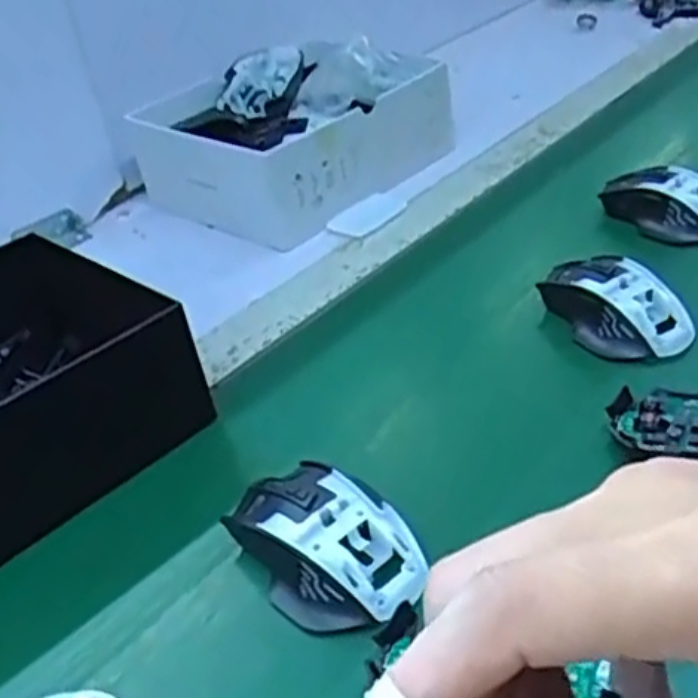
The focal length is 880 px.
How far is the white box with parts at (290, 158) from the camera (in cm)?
84.5
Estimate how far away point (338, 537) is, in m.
0.429
